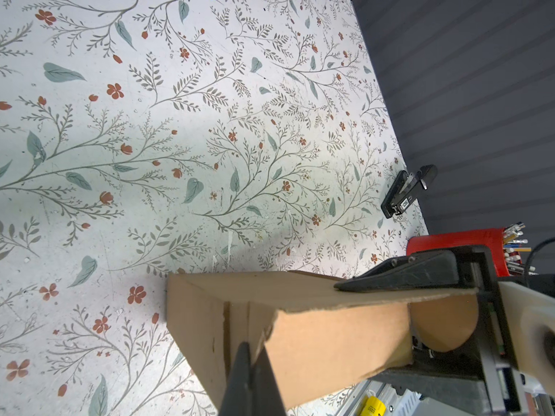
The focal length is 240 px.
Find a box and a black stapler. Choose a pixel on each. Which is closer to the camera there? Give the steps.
Box: at (333, 337), depth ≈ 13.1 cm
Black stapler: at (410, 184), depth ≈ 51.7 cm
Depths: 13.1 < 51.7
Closer to the camera: box
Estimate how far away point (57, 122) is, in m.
0.224
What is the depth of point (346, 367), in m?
0.137
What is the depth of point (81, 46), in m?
0.246
